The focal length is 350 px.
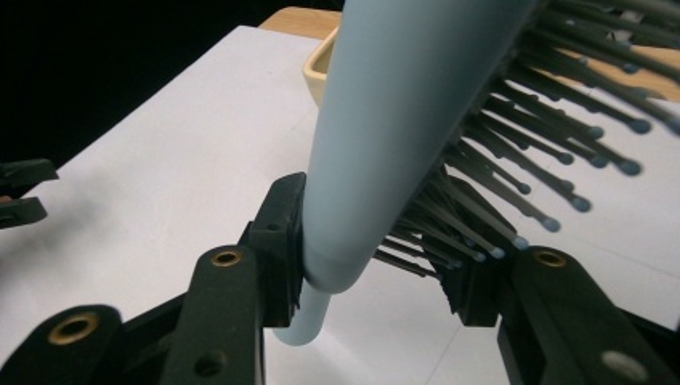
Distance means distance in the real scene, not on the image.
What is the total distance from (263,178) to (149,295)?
14.4 centimetres

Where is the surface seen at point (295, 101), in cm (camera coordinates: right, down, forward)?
(-5.1, -10.7, 41.1)

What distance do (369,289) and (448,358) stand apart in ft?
0.220

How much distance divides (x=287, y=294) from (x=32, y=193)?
0.533 metres

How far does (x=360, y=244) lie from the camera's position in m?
0.075

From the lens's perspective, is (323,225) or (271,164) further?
(271,164)

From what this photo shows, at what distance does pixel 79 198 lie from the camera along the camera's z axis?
413mm

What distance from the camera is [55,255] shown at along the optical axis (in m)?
0.362

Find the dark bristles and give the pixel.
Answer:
(512, 185)

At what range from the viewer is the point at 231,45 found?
21.56 inches

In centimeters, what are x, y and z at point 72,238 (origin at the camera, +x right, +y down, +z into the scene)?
(-28.6, 5.0, 37.2)

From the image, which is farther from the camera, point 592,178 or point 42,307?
point 42,307

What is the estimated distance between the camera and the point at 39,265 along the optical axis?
0.360 m

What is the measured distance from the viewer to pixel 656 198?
0.232 metres

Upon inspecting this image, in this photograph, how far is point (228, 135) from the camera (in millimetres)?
407

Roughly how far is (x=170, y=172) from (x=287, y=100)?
158 mm

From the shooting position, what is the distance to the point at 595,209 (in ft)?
0.782
